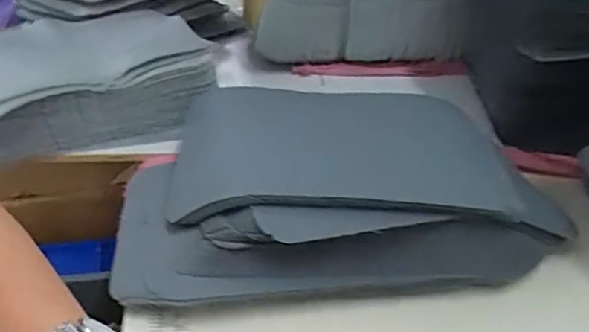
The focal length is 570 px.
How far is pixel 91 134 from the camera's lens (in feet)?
1.608

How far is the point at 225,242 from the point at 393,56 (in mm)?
384

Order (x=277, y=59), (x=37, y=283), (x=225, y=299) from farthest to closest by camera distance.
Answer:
(x=277, y=59)
(x=225, y=299)
(x=37, y=283)

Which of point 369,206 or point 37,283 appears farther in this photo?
point 369,206

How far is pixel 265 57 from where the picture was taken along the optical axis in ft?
2.165

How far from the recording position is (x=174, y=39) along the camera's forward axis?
53.6 centimetres

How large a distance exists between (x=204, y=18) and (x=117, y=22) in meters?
0.197

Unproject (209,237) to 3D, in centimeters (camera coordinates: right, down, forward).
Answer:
(-5.3, 4.4, 35.0)

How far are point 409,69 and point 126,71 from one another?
0.325 m

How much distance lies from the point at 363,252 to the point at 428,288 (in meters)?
0.046

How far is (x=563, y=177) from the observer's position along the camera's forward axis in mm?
496

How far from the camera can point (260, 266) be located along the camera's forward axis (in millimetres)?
343

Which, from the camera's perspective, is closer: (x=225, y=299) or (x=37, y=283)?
(x=37, y=283)

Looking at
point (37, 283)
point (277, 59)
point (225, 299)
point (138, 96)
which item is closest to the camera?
point (37, 283)

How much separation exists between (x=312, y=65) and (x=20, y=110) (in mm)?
321

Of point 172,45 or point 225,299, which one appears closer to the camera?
point 225,299

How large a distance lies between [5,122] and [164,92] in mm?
135

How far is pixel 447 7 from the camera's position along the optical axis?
1.988ft

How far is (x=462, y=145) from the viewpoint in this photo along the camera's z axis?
50.0cm

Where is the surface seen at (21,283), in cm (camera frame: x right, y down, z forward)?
(-12.2, 5.2, 24.8)

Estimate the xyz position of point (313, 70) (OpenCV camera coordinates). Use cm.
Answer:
(2.1, -10.7, 65.2)

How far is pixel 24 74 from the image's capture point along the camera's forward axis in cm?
47.3

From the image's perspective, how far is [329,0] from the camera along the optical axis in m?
0.610
